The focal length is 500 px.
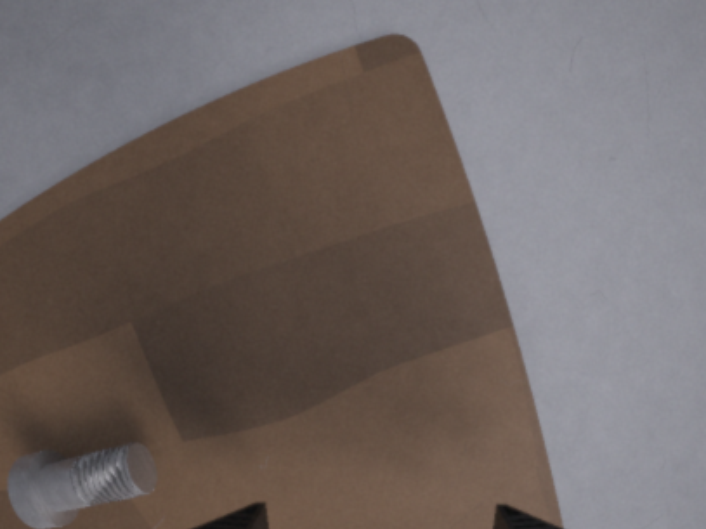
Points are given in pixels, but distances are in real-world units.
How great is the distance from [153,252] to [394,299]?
0.083m

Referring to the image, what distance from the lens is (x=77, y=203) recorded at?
6.30 inches

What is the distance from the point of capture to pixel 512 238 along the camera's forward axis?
0.519ft

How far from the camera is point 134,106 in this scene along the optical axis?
0.158 metres

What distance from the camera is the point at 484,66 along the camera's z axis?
15.2 centimetres

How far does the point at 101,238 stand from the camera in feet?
0.529

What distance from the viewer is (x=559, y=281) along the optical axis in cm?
15.9

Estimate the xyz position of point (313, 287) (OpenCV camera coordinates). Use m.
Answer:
(-0.013, 0.007, 0.160)

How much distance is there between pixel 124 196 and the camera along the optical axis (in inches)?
6.26

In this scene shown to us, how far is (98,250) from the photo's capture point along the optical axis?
162 mm

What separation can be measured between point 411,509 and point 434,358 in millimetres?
61

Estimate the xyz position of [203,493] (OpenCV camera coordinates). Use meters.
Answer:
(-0.059, 0.087, 0.172)

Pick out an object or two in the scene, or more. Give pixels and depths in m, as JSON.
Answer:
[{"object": "bolt", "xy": [77, 483], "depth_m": 0.149}]

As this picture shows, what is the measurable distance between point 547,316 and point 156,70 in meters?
0.159
